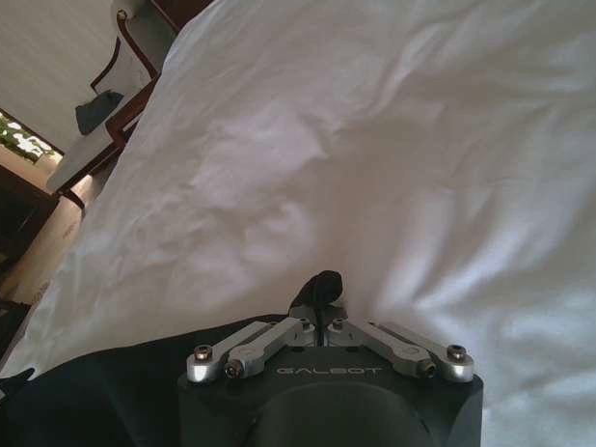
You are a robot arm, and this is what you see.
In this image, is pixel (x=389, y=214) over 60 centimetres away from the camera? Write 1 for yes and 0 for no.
0
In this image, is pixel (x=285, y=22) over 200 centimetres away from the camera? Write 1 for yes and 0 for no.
0
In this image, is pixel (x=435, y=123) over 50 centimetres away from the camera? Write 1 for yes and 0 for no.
0
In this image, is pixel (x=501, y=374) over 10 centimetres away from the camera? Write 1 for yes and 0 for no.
1
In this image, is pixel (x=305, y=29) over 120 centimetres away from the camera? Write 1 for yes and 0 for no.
0
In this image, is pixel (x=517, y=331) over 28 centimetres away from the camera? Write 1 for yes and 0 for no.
0
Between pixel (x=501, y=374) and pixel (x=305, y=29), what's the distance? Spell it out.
fifty-five centimetres
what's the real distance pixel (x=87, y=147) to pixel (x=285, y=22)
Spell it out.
three hundred twenty-one centimetres
